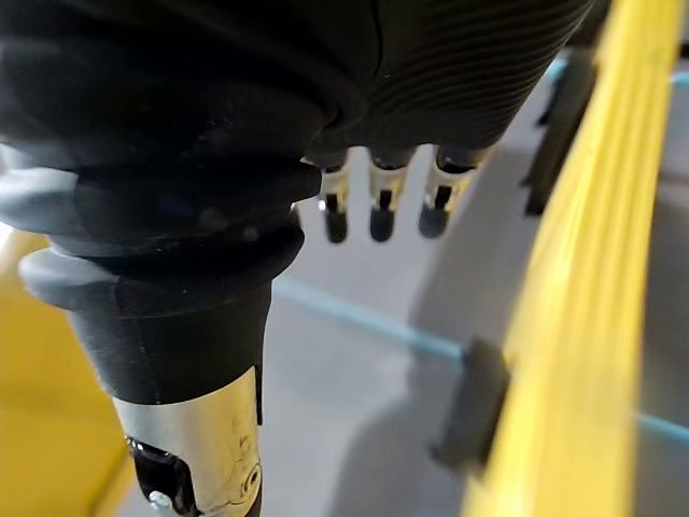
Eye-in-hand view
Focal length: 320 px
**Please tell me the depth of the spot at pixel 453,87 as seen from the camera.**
0.071 metres

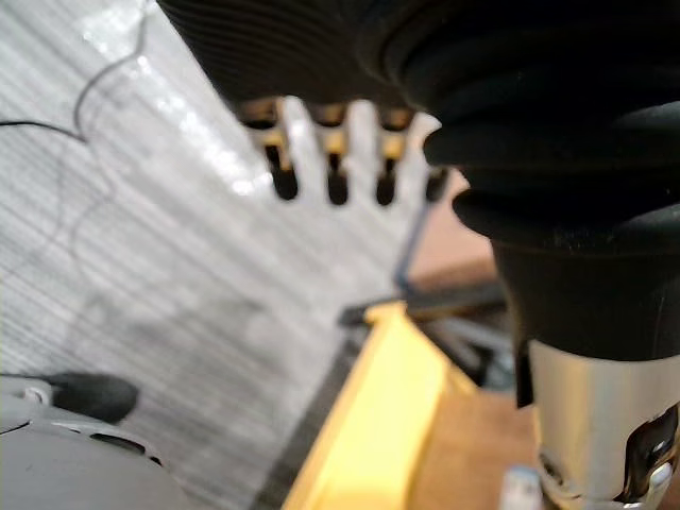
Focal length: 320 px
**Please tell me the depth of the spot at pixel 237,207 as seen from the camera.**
0.631 metres

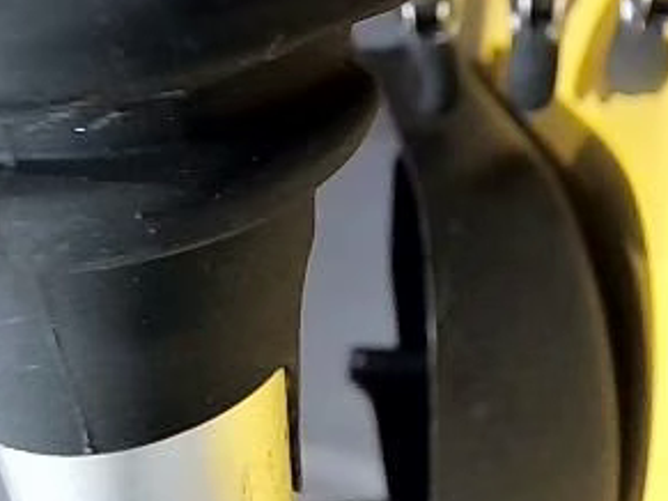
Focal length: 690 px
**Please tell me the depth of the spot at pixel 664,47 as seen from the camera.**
0.171 metres

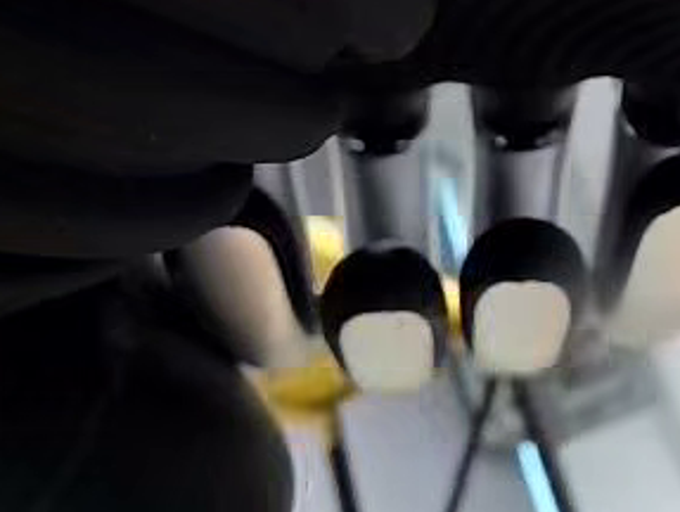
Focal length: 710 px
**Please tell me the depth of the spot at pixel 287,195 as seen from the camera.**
0.114 metres

